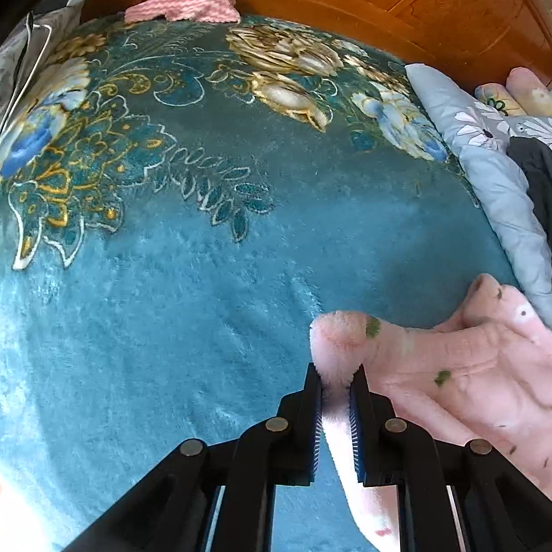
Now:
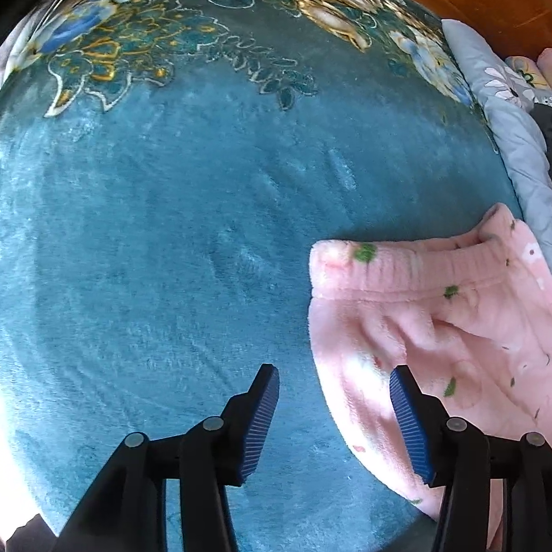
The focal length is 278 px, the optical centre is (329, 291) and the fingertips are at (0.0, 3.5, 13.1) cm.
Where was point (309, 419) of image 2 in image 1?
[302, 533]
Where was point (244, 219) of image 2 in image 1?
[214, 379]
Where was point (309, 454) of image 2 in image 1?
out of view
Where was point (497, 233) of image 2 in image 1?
[484, 312]
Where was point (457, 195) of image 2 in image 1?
[436, 279]
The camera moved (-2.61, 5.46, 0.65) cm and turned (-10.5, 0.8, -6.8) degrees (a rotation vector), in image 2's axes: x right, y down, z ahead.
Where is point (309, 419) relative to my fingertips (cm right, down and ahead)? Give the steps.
In image 1: (302, 533)
Lens distortion: too large to triangulate
Depth: about 15.0 cm
Right of the camera: about -1.2 cm
Down from the camera: about 7.5 cm
Offset = (right, down, depth) - fingertips = (-1.2, 7.5, 15.0) - (0.0, 3.5, 13.1) = (-1.2, 4.0, 1.9) cm
Between the fingers? no
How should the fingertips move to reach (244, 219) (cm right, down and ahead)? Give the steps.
In image 1: (214, 379)
Lens distortion: too large to triangulate
Depth: about 14.4 cm
Right of the camera: about -4.7 cm
Down from the camera: about -3.9 cm
Offset = (right, down, depth) - fingertips = (-4.7, -3.9, 14.4) - (0.0, 3.5, 13.1) = (-4.7, -7.4, 1.3) cm
Between the fingers? no
